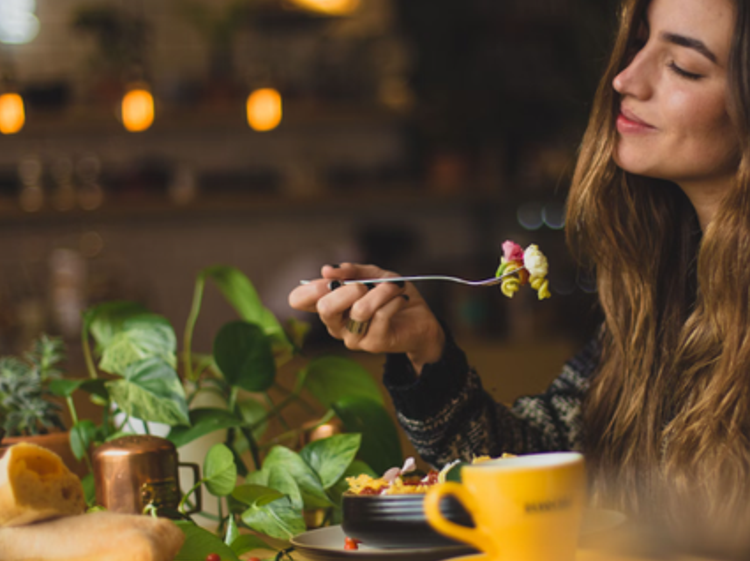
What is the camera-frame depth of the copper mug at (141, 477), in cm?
100.2
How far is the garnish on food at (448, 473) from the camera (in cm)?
91.2
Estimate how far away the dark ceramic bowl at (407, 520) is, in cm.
80.5
